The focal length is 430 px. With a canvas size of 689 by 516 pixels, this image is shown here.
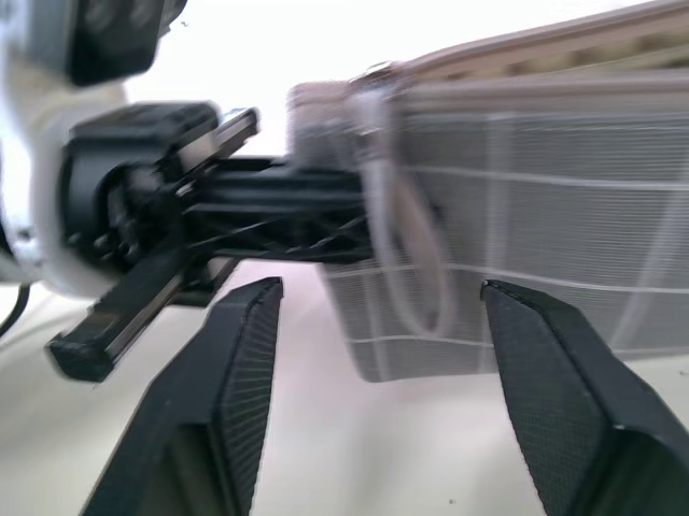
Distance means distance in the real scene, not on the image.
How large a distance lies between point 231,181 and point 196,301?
1.62 inches

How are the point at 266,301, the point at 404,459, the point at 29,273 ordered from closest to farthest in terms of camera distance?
the point at 266,301, the point at 29,273, the point at 404,459

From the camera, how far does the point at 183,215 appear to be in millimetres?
118

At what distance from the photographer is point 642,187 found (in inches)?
4.39

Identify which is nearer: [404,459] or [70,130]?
[70,130]

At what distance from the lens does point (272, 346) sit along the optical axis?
0.092 metres

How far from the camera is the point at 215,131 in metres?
0.136

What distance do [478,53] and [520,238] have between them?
54 millimetres

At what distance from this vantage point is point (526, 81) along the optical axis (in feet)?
0.322

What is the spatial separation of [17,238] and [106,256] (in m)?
0.022

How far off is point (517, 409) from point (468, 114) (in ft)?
0.220

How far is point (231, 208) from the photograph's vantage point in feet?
0.389

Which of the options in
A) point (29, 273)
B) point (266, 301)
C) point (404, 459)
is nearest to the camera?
point (266, 301)

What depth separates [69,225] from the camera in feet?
0.374

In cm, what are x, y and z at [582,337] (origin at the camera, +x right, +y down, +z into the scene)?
(3.9, 1.3, 6.8)

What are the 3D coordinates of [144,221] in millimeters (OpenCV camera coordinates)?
(-55, -10, 121)

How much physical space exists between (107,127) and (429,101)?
0.275 ft

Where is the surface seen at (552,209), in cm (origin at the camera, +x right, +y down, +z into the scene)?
(6.0, -1.4, 11.9)

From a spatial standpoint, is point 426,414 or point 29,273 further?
point 426,414

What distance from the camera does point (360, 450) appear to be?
17.4 cm

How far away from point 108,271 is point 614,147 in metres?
0.142

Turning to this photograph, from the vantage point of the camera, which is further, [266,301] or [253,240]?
[253,240]

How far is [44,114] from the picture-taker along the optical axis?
0.355 feet
